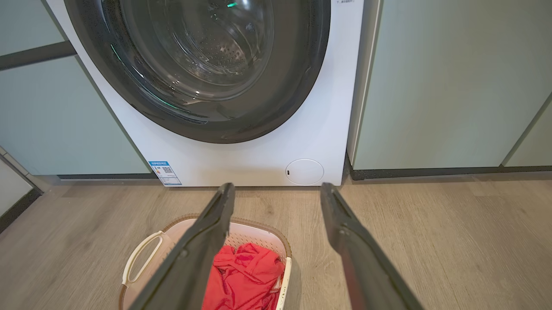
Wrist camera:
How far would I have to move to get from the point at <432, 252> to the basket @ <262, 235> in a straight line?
~422 mm
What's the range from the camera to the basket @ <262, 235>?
~459 mm
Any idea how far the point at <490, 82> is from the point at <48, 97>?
~1097 mm
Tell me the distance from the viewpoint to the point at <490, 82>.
~444 mm
